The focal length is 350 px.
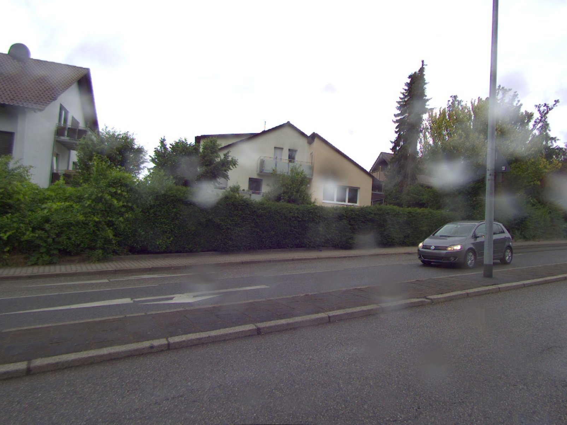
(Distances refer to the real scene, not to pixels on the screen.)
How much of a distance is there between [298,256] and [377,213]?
7.27m

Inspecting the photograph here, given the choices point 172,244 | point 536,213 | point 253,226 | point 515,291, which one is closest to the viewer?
point 515,291

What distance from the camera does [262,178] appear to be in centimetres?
2921

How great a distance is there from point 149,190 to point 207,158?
35.2 ft

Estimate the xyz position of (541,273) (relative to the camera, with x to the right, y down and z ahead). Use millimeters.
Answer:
(6689, 1520, 9230)

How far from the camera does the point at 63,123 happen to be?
78.2 feet

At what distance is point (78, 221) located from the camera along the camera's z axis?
11820mm

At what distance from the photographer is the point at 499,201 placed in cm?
2750

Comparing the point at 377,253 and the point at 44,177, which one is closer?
the point at 377,253

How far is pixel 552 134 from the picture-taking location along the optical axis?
3408 cm

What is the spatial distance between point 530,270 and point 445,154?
18.7 meters

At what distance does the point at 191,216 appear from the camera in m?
14.0

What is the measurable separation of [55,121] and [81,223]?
552 inches

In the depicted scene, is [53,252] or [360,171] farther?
[360,171]

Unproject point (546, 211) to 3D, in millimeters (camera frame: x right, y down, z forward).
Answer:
(23983, -113, 32560)

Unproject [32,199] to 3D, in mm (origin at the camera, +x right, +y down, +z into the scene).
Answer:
(-8947, -457, 12189)

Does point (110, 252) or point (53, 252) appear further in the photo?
point (110, 252)

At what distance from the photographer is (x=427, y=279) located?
8.01 metres

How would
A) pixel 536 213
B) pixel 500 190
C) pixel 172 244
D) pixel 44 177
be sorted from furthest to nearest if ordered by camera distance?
pixel 536 213
pixel 500 190
pixel 44 177
pixel 172 244

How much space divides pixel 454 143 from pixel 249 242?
18.8m

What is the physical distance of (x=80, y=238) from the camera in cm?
1188

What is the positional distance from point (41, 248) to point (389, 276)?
10970 mm

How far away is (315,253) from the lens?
15184 mm
